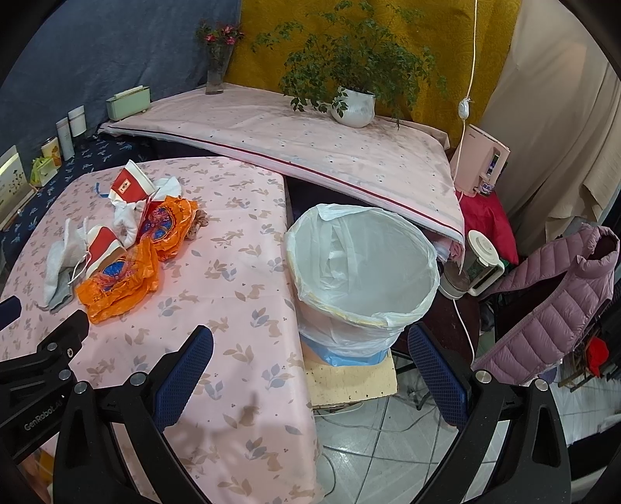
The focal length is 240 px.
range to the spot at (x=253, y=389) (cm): 22.5
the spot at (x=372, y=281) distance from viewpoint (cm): 52.0
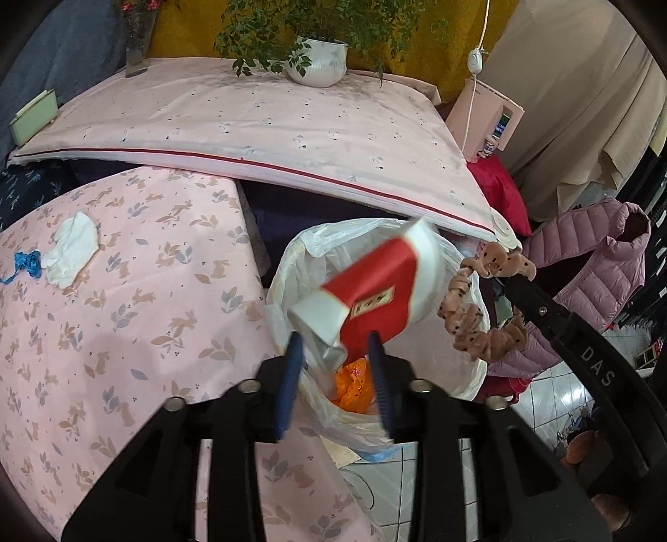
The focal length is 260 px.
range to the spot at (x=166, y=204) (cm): 27.6
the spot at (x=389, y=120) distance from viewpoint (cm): 50.3
